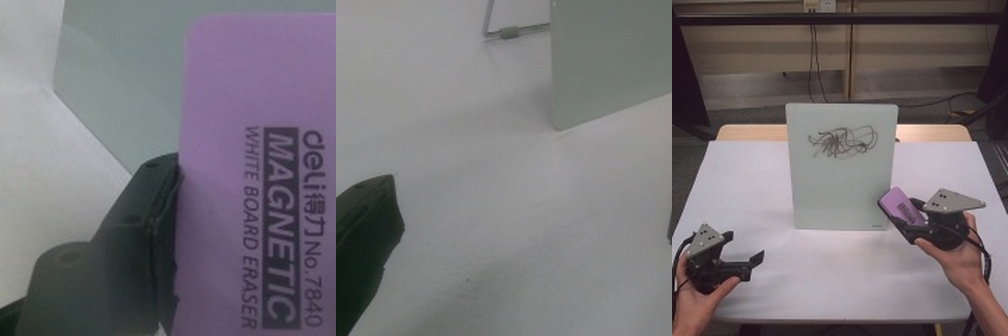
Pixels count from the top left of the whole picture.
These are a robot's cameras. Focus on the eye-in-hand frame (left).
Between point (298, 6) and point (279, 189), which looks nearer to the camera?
point (279, 189)

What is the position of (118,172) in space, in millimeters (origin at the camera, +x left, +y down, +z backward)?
(30, 3, -265)

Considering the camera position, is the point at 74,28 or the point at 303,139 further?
the point at 74,28

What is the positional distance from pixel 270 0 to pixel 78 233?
0.159 m

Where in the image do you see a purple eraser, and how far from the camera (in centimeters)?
(281,215), 7.8 centimeters

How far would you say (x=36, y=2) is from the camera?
41.5 cm

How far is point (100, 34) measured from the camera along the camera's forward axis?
0.848 feet

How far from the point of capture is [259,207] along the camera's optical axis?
0.079 metres

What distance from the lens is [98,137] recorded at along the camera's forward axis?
0.285m

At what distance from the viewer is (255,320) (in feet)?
0.250

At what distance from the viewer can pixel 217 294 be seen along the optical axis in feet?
0.261

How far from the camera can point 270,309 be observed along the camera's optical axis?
76 mm

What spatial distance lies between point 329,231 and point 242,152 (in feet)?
0.078

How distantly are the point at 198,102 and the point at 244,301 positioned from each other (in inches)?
1.66

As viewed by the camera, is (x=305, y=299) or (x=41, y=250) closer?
(x=305, y=299)

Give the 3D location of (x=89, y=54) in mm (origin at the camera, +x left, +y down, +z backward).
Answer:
(49, -74, -273)

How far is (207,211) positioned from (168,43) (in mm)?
149

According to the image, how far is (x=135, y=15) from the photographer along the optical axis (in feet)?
0.752
